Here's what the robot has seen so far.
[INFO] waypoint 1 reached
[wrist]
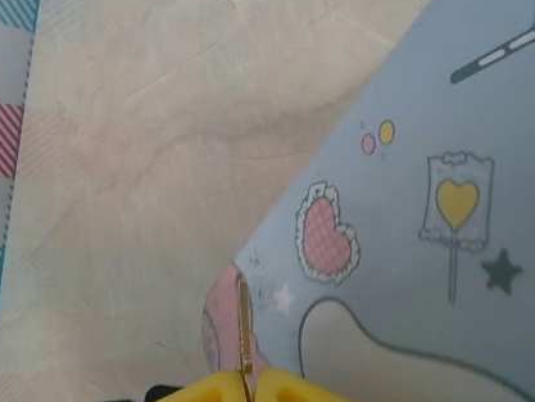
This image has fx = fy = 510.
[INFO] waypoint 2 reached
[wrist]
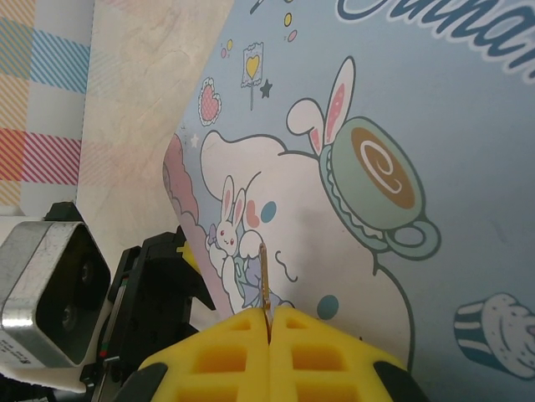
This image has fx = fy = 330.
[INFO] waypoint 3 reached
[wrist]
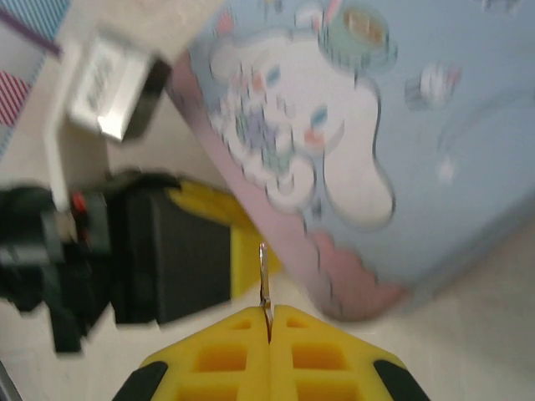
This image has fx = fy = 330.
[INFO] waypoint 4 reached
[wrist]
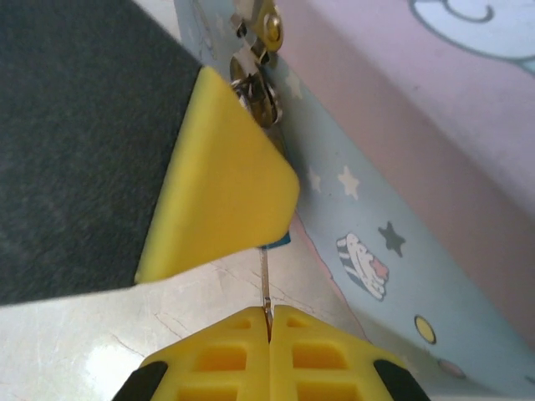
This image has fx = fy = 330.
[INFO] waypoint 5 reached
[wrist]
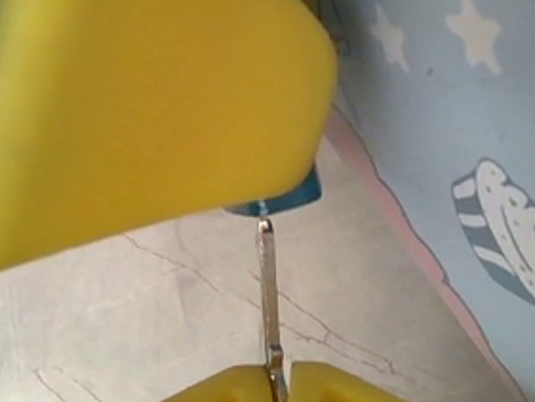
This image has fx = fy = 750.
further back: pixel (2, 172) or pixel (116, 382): Pixel (116, 382).
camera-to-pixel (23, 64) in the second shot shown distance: 21.7 inches.
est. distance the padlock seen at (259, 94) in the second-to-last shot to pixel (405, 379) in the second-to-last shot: 2.8 inches.
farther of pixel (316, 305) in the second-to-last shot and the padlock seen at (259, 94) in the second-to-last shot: Pixel (316, 305) in the second-to-last shot.
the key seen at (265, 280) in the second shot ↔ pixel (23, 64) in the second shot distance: 26.0 inches.
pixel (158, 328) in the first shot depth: 11.3 inches.
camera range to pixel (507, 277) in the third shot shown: 5.6 inches.
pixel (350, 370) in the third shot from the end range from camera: 2.4 inches.
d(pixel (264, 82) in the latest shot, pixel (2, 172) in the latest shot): 1.0 inches.
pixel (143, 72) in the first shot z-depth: 12.8 inches.
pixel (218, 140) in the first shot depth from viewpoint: 10.1 inches.
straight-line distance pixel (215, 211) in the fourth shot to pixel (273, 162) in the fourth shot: 0.7 inches.
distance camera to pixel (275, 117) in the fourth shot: 3.3 inches.
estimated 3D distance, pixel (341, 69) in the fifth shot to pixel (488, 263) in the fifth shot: 1.1 inches.
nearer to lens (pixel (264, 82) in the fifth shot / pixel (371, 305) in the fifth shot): Pixel (264, 82) in the fifth shot.
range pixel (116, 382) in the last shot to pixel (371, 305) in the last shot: 2.0 inches.
